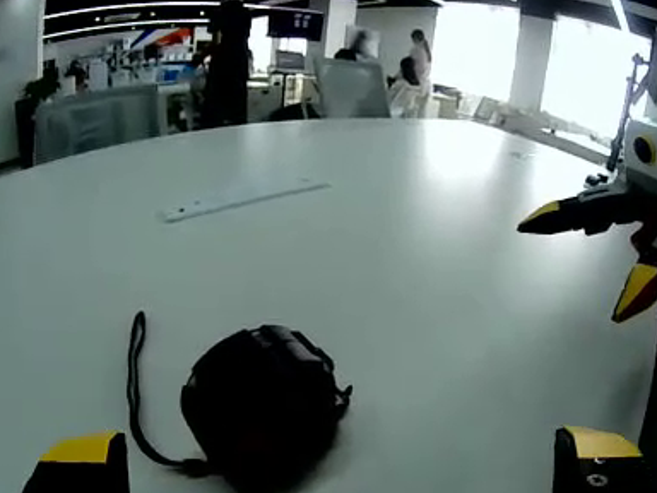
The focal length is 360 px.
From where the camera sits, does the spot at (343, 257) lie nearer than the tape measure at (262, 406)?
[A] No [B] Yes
[A]

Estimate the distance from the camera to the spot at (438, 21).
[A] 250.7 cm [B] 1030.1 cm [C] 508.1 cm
[C]

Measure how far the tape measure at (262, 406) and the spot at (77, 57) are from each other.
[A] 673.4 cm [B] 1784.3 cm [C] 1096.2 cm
[A]

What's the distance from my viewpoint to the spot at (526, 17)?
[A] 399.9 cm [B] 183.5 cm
[A]

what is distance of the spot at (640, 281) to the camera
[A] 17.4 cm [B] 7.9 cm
[A]

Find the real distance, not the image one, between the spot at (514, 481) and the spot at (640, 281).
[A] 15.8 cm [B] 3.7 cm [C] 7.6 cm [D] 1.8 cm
[A]

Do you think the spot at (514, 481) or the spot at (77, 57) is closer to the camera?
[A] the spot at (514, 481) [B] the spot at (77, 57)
[A]

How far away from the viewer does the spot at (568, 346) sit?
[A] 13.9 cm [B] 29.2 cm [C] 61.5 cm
[B]

